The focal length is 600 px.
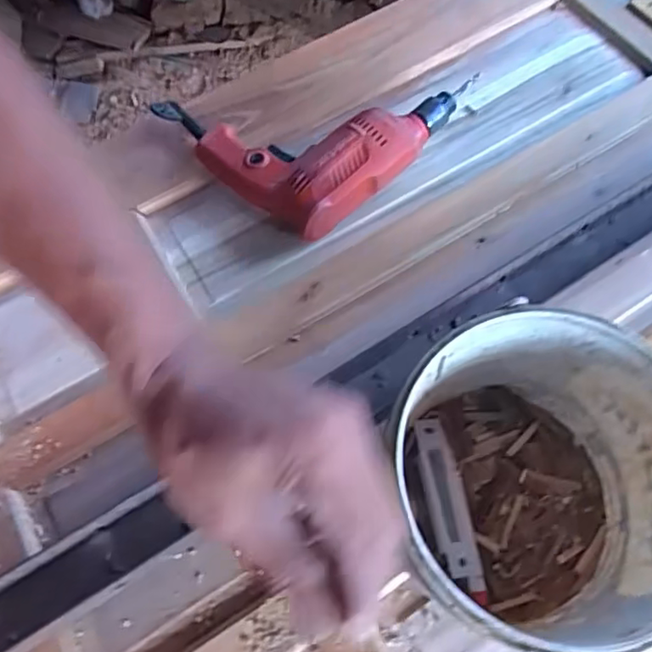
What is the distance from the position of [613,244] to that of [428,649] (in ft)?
1.342

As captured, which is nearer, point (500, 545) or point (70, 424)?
point (500, 545)

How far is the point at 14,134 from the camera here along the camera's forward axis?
0.927 ft

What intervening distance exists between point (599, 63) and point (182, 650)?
0.740 m

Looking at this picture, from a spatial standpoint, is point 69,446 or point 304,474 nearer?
point 304,474

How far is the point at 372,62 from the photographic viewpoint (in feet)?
2.362

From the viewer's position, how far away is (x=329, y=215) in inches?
23.15

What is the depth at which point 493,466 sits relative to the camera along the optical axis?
490 millimetres

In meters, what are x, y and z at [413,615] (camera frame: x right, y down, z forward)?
(0.069, 0.225, 0.475)

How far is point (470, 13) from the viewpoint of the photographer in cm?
73.1

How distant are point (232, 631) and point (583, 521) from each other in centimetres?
28.6

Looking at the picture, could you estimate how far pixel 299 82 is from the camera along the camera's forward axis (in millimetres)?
712

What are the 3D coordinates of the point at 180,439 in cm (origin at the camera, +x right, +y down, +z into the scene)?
(-5.7, 4.4, 24.1)

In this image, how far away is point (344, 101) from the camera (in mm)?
701

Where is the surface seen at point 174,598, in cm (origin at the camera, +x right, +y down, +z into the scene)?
(-12.0, 21.7, 49.4)

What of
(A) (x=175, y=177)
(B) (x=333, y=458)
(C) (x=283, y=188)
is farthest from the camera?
(A) (x=175, y=177)

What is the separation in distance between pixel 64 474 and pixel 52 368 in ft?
0.341

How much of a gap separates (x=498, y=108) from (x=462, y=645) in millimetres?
543

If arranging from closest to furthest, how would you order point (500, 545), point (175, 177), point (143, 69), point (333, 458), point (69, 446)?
point (333, 458), point (500, 545), point (69, 446), point (175, 177), point (143, 69)

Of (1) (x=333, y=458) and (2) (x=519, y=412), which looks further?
(2) (x=519, y=412)

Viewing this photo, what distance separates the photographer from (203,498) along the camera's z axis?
242mm

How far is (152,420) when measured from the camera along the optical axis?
0.830 feet

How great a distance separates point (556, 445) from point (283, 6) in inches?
66.57
